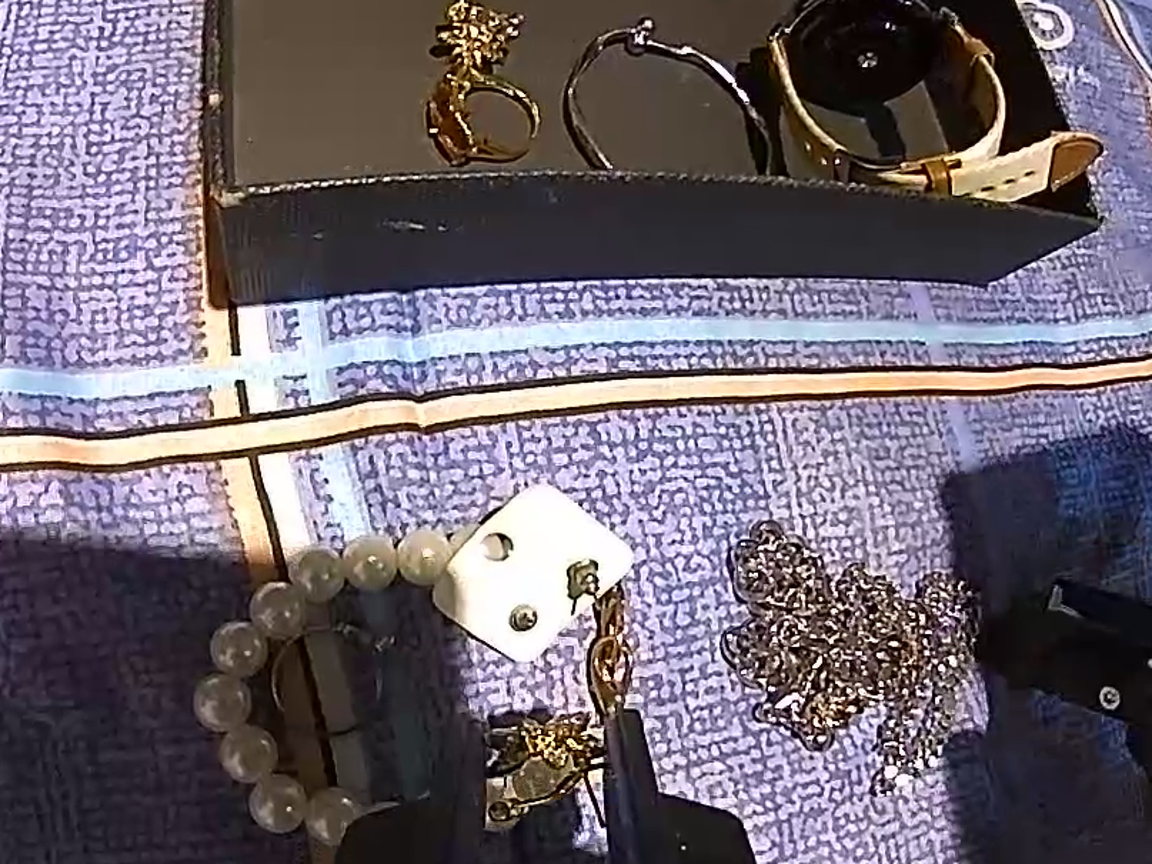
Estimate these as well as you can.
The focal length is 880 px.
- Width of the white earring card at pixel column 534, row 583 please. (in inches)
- 1.2 in.
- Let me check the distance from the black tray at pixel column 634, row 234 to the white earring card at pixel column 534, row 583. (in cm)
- 7.0 cm.
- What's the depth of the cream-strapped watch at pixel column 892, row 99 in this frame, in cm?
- 22.2 cm.
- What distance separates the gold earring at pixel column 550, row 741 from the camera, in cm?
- 15.9 cm.
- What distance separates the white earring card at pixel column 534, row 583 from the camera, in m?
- 0.158 m.
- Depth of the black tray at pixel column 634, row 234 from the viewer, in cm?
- 16.4 cm.
